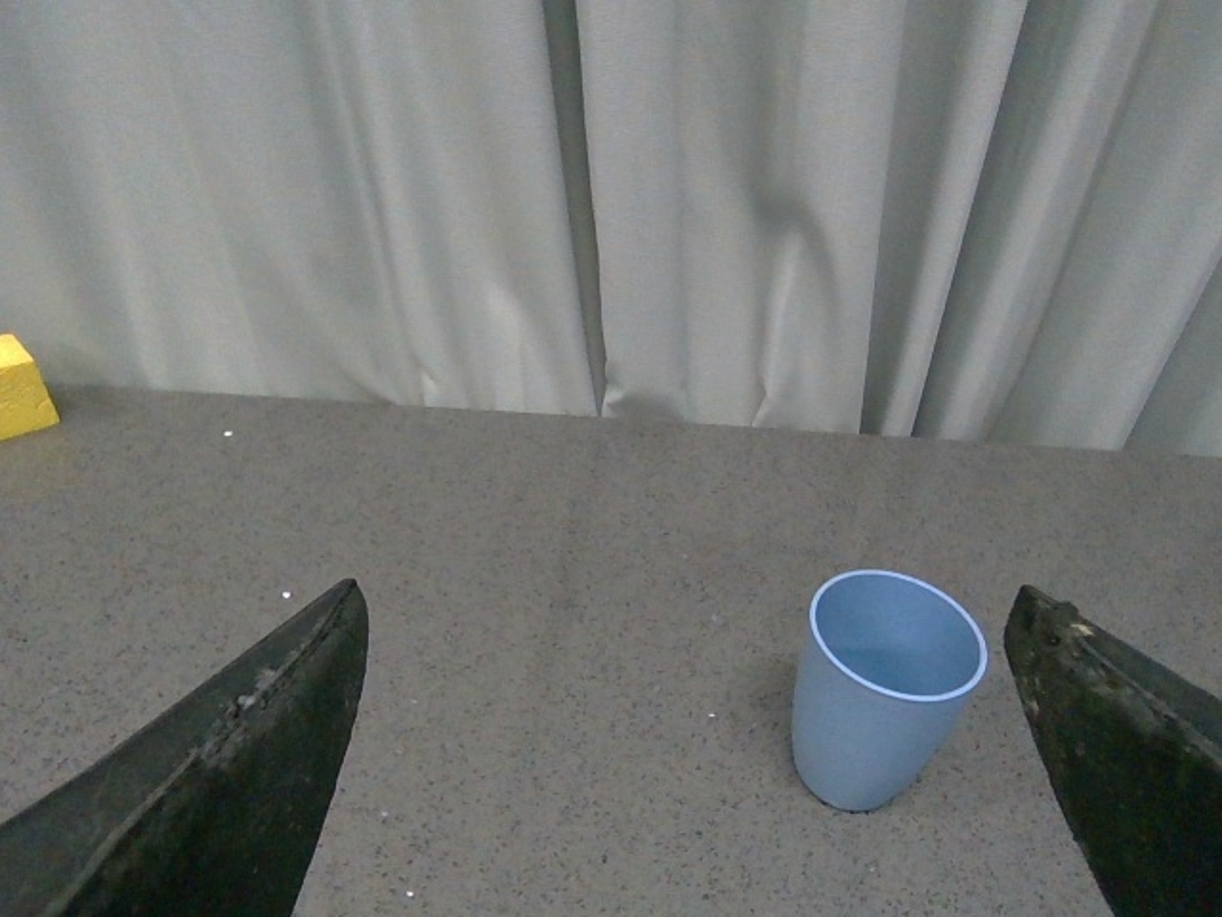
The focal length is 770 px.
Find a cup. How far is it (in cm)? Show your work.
Position in the image: (892, 663)
Edges: (864, 811), (909, 577)
Apparent size = sqrt((909 - 864)^2 + (811 - 577)^2) = 238 px
Real size: about 11.7 cm
Depth = focal length * real size / apparent size = 770 * 11.7 / 238 = 37.9 cm
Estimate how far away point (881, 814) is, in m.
0.378
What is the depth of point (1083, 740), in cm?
8.2
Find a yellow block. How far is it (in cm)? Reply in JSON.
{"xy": [27, 409], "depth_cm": 60.4}
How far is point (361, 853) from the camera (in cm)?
34.9
